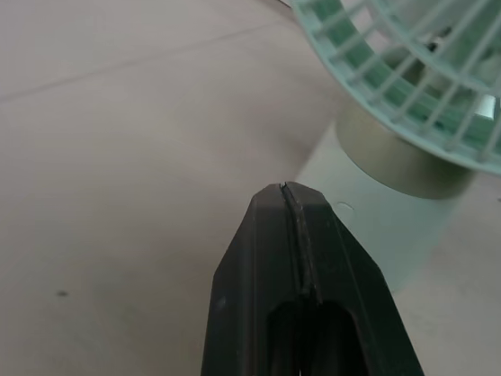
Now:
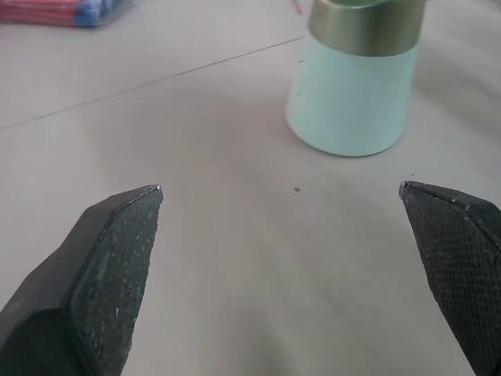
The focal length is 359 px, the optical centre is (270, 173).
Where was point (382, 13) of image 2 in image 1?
moved
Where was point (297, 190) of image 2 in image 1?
[64, 290]
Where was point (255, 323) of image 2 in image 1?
out of view
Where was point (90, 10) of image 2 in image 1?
out of view
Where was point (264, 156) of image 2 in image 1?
[21, 242]
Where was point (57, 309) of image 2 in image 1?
on the gripper
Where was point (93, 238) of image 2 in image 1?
on the gripper
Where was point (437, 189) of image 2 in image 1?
on the gripper
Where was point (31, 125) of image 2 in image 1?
out of view
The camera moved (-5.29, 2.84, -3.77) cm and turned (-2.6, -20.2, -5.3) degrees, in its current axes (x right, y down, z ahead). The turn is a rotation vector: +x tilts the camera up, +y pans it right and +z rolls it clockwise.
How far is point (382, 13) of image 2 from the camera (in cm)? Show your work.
Same point in image 1: it moved, so can't triangulate
Depth by eye ≈ 18.3 cm
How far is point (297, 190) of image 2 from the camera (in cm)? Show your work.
Same point in image 1: (64, 290)
Lens distortion: small
Without the rotation = (64, 290) rotated by (2.6, 20.2, 5.3) degrees = (203, 248)
Disparity in x = 203 - 297 = -94 px
Pixels from centre = 203 - 270 = -67 px
Depth = (focal length · move right - pixels from centre · move ahead) / disparity = (359 · (-5.29) - (-67) · (-3.77)) / (-94) = (-1899.11 - 252.59) / (-94) = -2151.7 / (-94) = 22.9 cm
